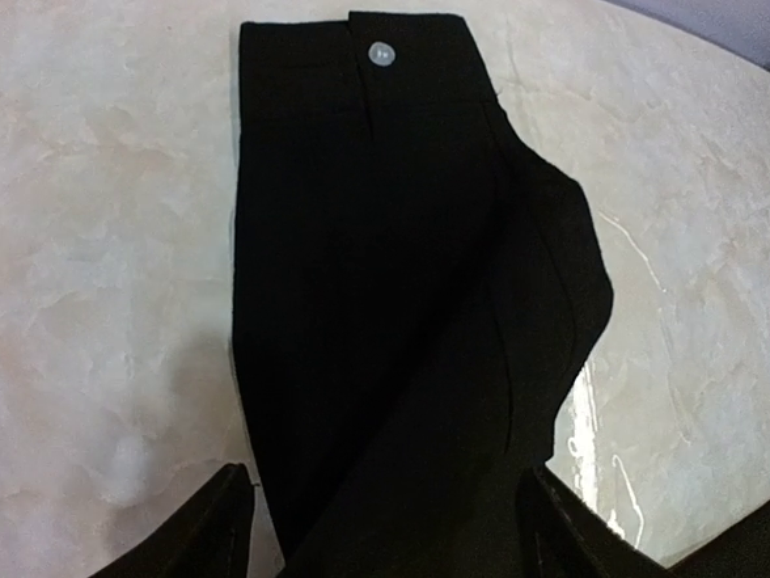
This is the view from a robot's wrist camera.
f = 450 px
In image coordinates, is the end effector's position right of the black garment located at (426, 294)? (Y/N) N
Assess: does a 15 centimeters forward motion of the gripper leave the fingertips short of the black garment located at (426, 294)? (Y/N) N
Hey, is the pale button more than 10 centimeters away from the gripper's fingertips if you measure in a straight line? (Y/N) Y
